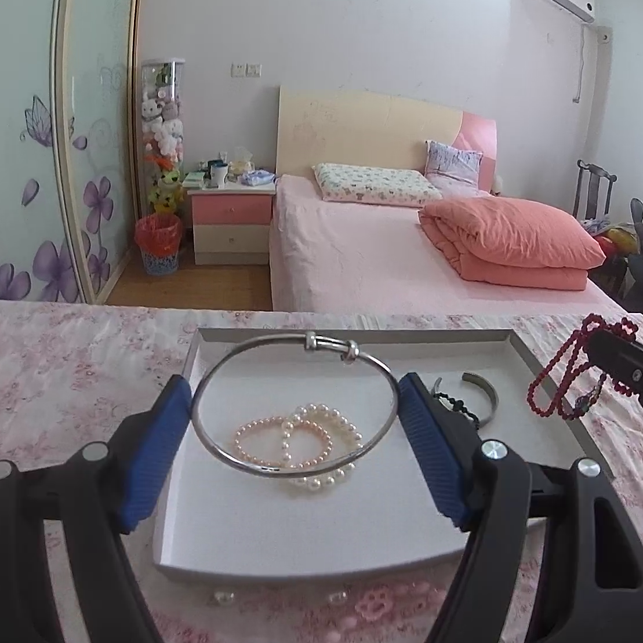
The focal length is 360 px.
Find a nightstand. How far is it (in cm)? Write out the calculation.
Position in the image: (231, 217)
Endpoints: (230, 183), (231, 264)
Size in the image = √((231 - 230)² + (264 - 183)²) = 81 px
True size ≈ 45.2 cm
Depth = focal length × true size / size in the image = 360 × 45.2 / 81 = 200.9 cm
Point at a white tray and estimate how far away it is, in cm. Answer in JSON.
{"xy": [224, 523], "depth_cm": 18.6}
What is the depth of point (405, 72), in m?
1.823
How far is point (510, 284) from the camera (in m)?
1.114
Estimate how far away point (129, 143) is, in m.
1.814
